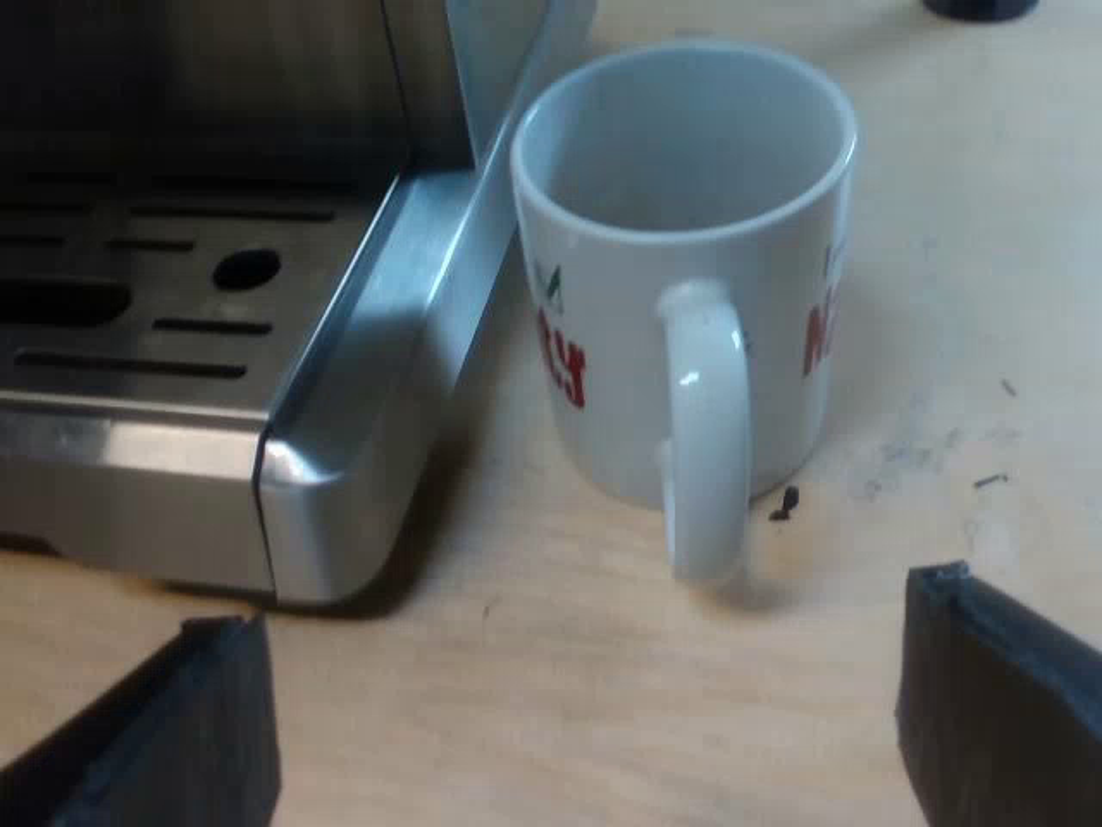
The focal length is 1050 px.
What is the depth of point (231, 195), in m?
0.32
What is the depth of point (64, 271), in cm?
30.6
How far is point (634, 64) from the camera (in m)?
0.28
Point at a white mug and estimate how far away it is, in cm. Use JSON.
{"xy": [758, 328], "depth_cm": 24.8}
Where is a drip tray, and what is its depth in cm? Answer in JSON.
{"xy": [190, 293], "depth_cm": 29.1}
